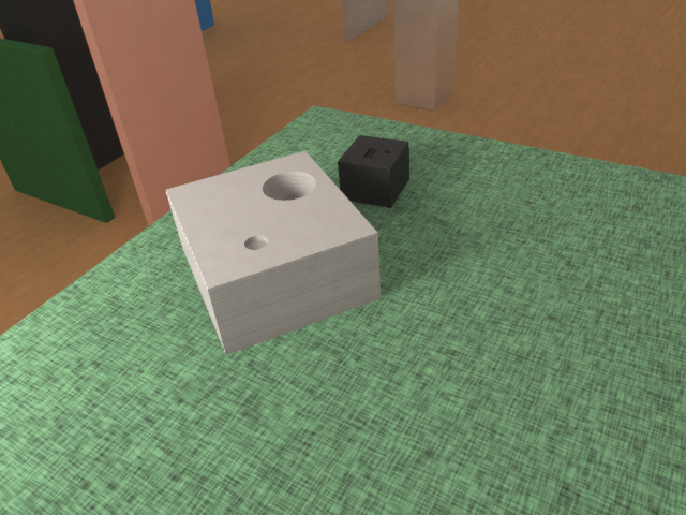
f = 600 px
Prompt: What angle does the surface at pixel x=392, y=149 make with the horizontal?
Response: 1°

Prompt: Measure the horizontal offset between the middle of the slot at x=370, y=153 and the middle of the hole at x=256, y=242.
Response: 0.208 m

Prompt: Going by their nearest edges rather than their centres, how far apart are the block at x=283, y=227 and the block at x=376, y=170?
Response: 0.036 m

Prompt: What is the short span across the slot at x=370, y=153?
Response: 0.010 m

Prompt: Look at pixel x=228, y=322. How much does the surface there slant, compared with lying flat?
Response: 90°

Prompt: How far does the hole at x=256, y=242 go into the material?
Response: 0.006 m

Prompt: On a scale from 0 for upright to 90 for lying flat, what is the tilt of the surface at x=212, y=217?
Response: 90°

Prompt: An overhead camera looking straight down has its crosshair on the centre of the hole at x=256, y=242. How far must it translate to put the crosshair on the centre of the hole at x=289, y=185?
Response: 0.089 m

